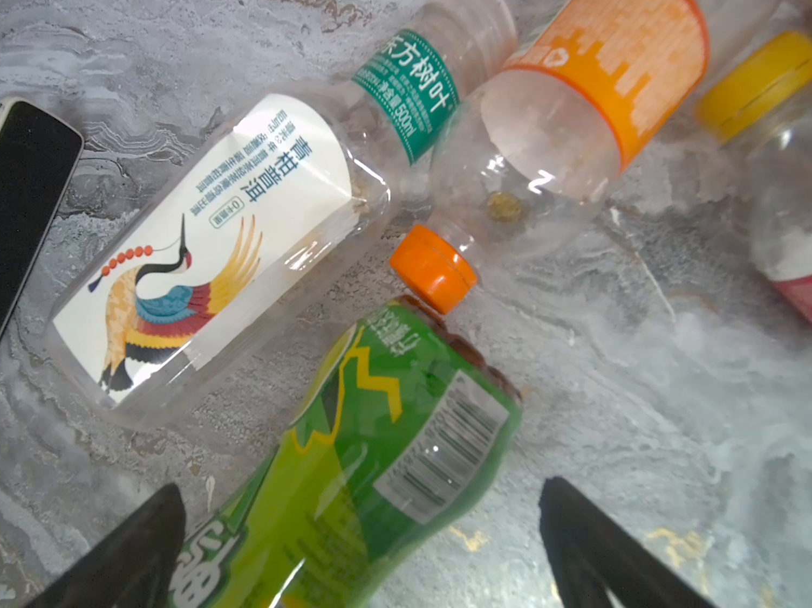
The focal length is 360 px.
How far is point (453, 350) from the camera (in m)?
0.103
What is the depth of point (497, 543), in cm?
14.9
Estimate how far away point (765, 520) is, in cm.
13.3
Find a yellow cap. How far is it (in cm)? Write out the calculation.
Pixel: (791, 61)
Endpoints: (744, 61), (776, 106)
Span in the image = √((776 - 744)² + (106 - 61)²) = 55 px
True span ≈ 1.6 cm
Distance from the camera = focal length × true span / span in the image = 360 × 1.6 / 55 = 10.5 cm
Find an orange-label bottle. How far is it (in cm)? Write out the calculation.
Pixel: (622, 45)
Endpoints: (565, 4), (680, 102)
Span in the image = √((680 - 565)² + (102 - 4)²) = 151 px
True span ≈ 4.6 cm
Distance from the camera = focal length × true span / span in the image = 360 × 4.6 / 151 = 11.0 cm
